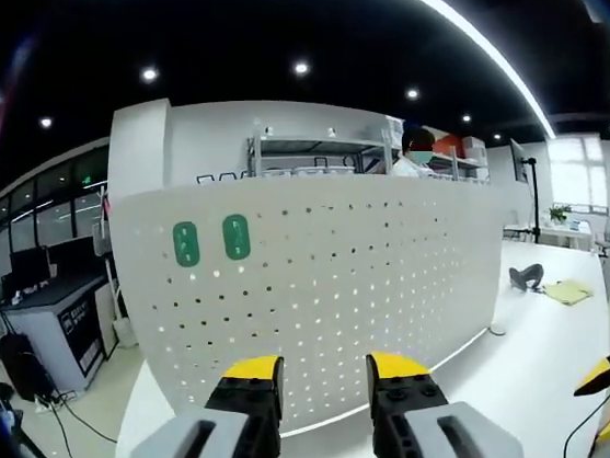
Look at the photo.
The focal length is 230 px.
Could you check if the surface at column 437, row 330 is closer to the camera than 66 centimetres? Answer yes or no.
yes
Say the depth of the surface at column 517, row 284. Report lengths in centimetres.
It's about 57.6 centimetres away.
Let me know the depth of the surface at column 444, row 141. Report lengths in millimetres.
The surface at column 444, row 141 sits about 3767 millimetres away.
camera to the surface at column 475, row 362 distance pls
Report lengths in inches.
The depth is 13.0 inches.
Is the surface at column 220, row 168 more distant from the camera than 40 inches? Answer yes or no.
yes
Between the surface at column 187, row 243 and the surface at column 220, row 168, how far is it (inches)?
Straight line: 99.7 inches.
